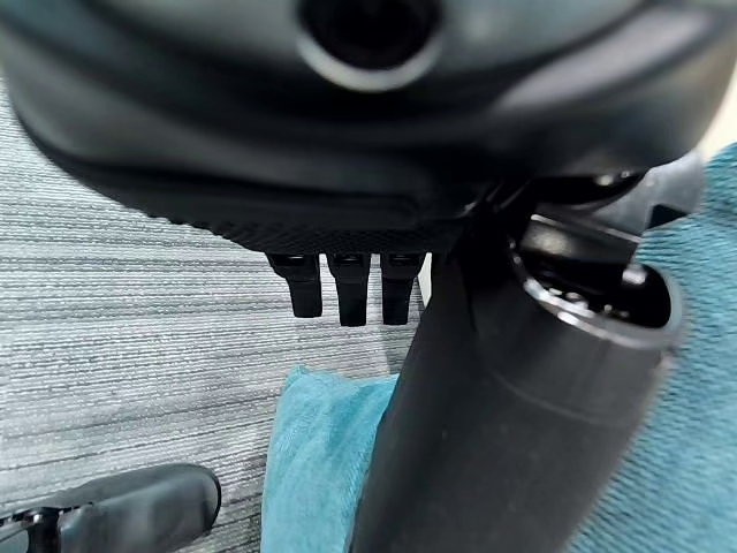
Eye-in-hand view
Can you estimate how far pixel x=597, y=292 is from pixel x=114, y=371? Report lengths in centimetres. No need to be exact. 59
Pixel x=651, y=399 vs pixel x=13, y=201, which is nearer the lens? pixel x=651, y=399
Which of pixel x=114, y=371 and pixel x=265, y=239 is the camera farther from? pixel x=114, y=371
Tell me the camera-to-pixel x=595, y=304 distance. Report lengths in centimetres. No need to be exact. 7
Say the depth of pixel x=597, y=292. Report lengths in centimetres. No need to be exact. 7
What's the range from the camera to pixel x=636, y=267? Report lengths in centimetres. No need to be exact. 6
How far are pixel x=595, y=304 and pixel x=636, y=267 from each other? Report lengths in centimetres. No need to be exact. 1
